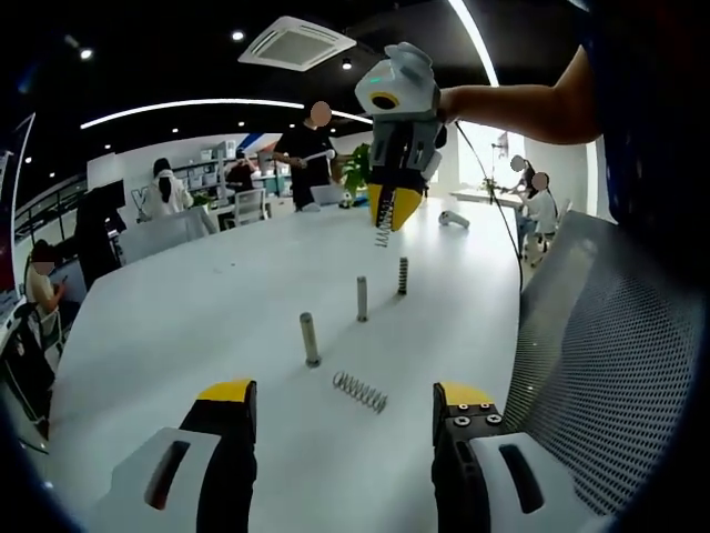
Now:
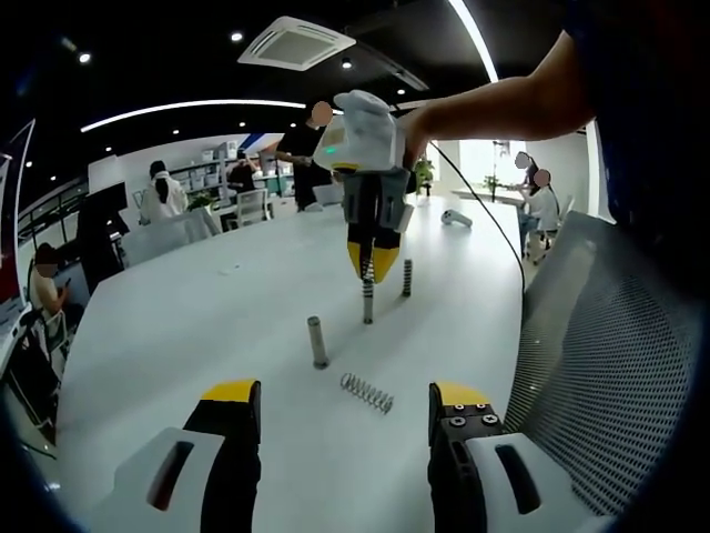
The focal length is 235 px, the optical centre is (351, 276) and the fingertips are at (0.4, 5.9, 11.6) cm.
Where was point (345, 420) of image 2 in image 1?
[339, 419]
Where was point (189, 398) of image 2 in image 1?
[183, 395]
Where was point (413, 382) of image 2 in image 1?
[409, 380]
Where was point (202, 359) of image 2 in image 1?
[197, 356]
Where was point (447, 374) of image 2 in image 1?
[446, 374]
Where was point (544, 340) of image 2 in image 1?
[541, 341]
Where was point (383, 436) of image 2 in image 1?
[378, 436]
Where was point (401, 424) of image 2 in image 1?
[397, 424]
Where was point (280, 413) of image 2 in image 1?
[272, 413]
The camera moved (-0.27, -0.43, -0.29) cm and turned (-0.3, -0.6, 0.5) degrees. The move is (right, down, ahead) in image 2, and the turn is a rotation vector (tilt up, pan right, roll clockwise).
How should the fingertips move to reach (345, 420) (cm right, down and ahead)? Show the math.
In image 1: (339, 419)
Lens distortion: too large to triangulate
Estimated depth: about 17.2 cm
Right of the camera: about -0.5 cm
Down from the camera: about 12.1 cm
Offset = (right, down, depth) - fingertips = (-0.5, 12.1, 17.2) - (0.4, 5.9, 11.6) = (-0.9, 6.2, 5.6) cm
Between the fingers? no
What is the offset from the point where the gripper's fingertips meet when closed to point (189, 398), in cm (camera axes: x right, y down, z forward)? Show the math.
In image 1: (183, 395)
Lens distortion: too large to triangulate
Estimated depth: about 18.1 cm
Right of the camera: about -17.3 cm
Down from the camera: about 12.9 cm
Offset = (right, down, depth) - fingertips = (-17.3, 12.9, 18.1) - (0.4, 5.9, 11.6) = (-17.7, 7.0, 6.5) cm
Between the fingers? no
